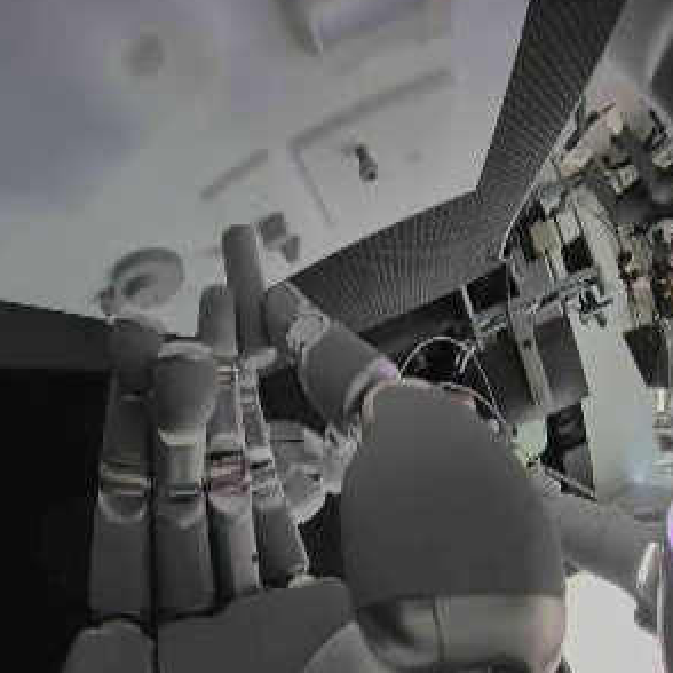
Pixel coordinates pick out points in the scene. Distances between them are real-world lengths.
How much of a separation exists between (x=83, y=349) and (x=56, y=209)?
0.723ft

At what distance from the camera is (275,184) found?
218mm

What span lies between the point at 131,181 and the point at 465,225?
1.325 feet

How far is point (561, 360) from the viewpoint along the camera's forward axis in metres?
1.230

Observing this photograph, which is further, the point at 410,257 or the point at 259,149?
the point at 410,257

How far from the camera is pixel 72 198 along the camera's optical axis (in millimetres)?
135

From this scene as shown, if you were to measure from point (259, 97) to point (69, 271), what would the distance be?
17.2 cm

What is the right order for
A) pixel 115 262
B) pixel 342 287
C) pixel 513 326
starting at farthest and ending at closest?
pixel 513 326 → pixel 342 287 → pixel 115 262

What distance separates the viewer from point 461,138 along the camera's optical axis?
23.8cm

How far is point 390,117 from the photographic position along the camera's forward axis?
0.642ft

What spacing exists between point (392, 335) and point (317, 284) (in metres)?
1.075

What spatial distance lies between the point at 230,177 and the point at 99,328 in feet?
0.730

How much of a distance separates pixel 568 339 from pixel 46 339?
174.4 centimetres

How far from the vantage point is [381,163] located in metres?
0.237

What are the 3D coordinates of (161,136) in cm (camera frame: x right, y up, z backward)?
(-9.2, 9.1, -14.0)

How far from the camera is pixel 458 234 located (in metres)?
0.437

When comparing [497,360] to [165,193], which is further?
[497,360]

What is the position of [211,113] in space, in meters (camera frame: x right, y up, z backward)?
(-0.065, 0.100, -0.146)

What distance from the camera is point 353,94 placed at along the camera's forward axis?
0.170 m

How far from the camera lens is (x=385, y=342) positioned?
145.4cm

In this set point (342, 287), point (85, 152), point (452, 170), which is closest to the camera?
point (85, 152)

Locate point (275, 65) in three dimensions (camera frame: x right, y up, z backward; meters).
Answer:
(-0.028, 0.113, -0.137)

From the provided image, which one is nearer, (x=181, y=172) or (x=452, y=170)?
(x=181, y=172)
